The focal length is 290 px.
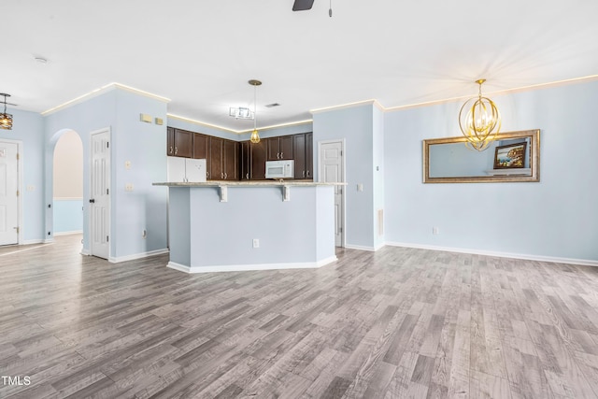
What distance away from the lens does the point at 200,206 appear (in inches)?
151

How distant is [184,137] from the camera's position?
611cm

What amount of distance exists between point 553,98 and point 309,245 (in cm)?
421

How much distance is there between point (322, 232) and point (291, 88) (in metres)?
2.24

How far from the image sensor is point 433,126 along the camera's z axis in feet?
17.2

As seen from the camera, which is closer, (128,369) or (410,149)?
(128,369)

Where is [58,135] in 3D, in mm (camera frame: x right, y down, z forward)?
(-4742, -1252, 5809)

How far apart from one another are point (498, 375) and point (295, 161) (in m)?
5.30

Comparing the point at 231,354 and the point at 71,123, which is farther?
the point at 71,123

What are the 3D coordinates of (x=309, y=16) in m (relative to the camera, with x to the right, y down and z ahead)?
(0.10, -1.67, 2.68)

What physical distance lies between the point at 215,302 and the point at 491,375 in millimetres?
2237

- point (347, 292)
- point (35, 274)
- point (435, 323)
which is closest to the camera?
point (435, 323)

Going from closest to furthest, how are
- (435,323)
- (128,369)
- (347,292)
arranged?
(128,369)
(435,323)
(347,292)

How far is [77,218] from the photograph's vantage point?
7.52 m

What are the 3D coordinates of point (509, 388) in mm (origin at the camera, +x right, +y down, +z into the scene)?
(1159, 1038, 1621)

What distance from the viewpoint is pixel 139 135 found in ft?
15.4

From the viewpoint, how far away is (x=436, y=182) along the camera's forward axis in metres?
5.24

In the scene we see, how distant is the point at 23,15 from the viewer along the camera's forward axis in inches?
104

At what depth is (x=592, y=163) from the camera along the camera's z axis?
417cm

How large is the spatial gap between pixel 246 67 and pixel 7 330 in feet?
11.4

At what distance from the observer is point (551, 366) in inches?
71.6

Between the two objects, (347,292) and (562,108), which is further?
(562,108)

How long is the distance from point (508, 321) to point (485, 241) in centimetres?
280
